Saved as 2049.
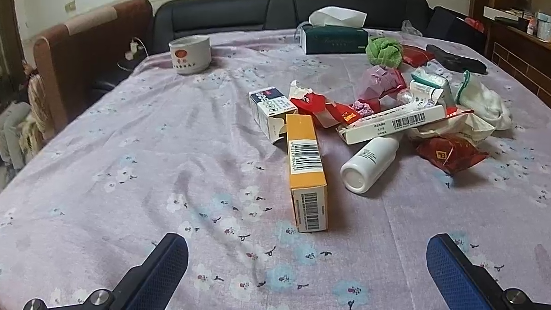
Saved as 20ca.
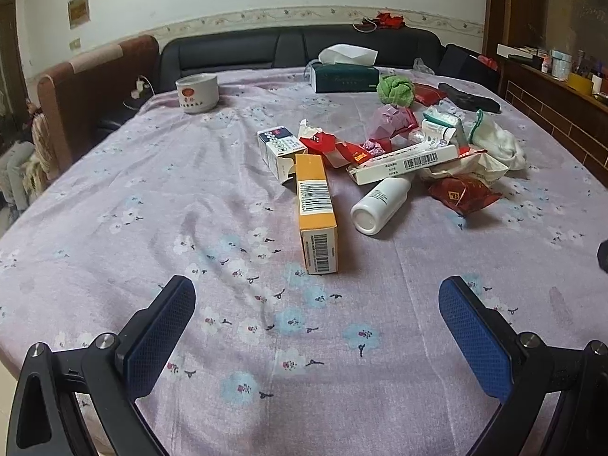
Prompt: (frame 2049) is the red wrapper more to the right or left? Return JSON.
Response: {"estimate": "right"}

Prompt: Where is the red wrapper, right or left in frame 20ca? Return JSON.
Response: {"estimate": "right"}

